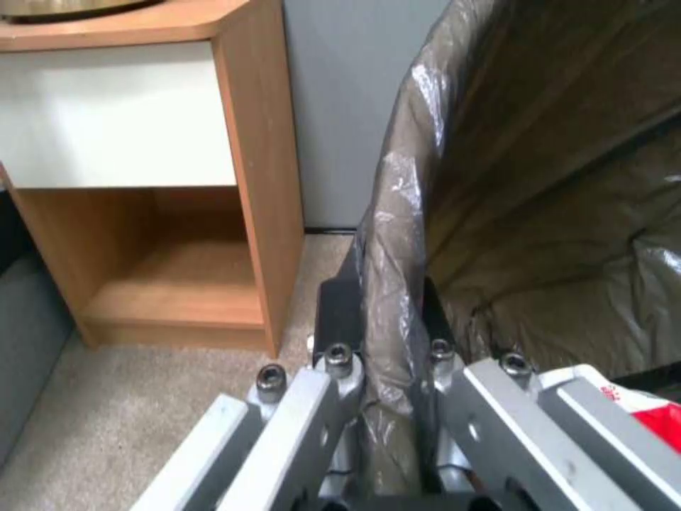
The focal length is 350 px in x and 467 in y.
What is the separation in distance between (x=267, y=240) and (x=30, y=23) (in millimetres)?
386

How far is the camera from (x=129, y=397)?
1.987ft

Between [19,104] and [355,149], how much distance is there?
562mm

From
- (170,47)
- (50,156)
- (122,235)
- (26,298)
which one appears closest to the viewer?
(170,47)

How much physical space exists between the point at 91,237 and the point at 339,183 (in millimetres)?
515

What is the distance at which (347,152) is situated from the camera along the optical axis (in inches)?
30.73

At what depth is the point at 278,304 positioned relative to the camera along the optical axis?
2.178ft

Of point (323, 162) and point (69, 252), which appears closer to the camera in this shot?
point (69, 252)

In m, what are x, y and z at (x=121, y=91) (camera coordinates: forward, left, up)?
(0.441, 0.279, 0.163)

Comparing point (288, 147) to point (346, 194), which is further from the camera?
point (346, 194)

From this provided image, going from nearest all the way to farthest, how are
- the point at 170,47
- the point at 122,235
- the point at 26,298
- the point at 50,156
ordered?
1. the point at 170,47
2. the point at 50,156
3. the point at 26,298
4. the point at 122,235

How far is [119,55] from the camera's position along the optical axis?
41.9 cm

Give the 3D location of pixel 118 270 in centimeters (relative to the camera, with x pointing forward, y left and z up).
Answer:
(73.1, 46.7, -1.5)

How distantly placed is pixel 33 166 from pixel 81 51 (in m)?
0.181

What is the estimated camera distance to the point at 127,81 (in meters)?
0.433

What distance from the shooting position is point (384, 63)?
2.251ft

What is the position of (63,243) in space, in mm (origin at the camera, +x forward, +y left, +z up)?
(613, 492, 24)

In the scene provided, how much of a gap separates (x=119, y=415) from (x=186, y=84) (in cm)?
43.3

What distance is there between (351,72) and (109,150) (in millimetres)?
444

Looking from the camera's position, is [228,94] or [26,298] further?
[26,298]

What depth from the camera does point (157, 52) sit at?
0.412 m

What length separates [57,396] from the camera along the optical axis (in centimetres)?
61.3

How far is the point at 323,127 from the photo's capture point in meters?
0.760
